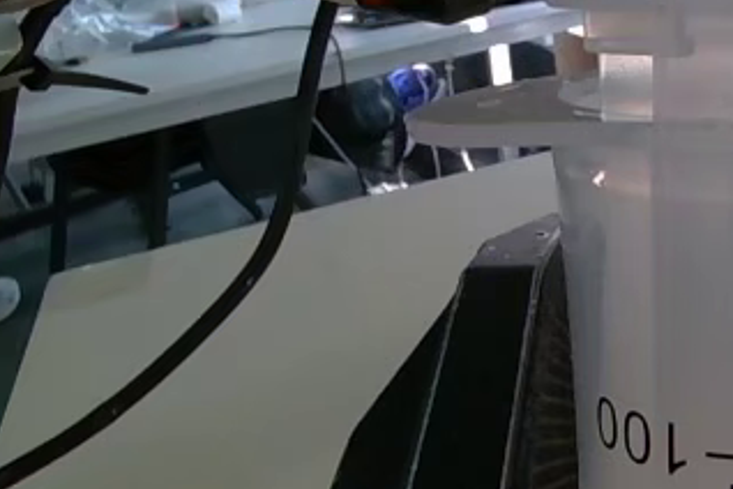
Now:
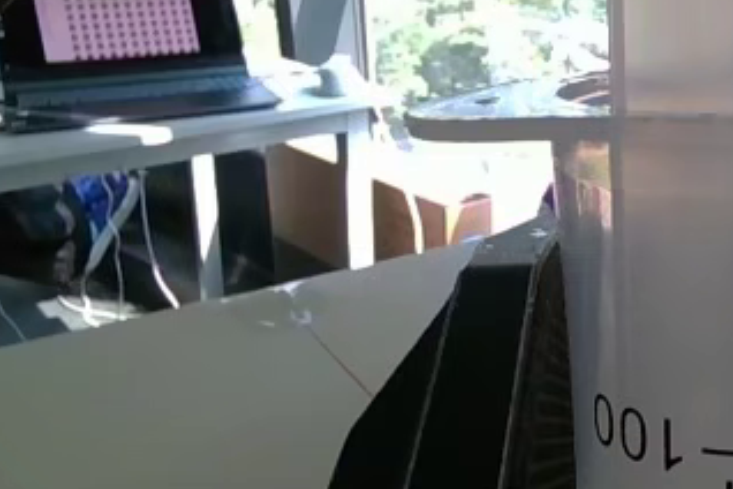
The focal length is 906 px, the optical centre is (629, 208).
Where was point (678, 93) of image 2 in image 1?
moved
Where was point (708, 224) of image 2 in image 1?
moved
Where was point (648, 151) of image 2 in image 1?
moved
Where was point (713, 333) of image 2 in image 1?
moved
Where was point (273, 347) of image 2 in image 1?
hidden
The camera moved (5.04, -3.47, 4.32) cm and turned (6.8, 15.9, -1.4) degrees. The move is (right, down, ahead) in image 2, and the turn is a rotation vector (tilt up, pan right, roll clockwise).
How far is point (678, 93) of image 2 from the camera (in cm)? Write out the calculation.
Same point in image 1: it moved, so can't triangulate
Estimated depth ≈ 7.8 cm
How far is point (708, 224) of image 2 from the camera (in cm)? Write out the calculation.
Same point in image 1: it moved, so can't triangulate
Estimated depth ≈ 7.6 cm
